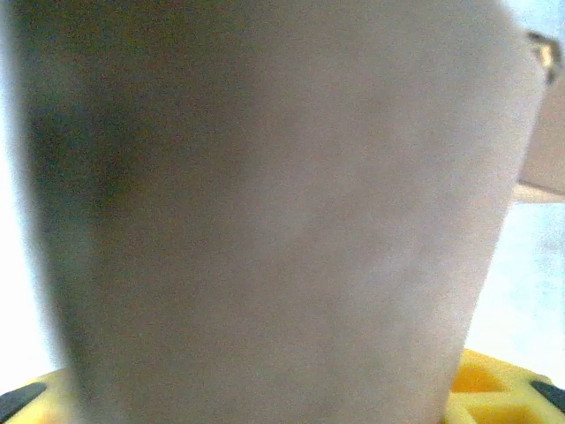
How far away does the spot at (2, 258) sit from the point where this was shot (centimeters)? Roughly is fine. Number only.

24

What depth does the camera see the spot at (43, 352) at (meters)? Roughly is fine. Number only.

0.25

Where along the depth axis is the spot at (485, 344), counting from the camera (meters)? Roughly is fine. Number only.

0.40

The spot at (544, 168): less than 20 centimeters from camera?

No.

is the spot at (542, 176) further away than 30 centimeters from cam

Yes.

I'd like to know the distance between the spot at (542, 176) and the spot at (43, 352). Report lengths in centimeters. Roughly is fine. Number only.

49

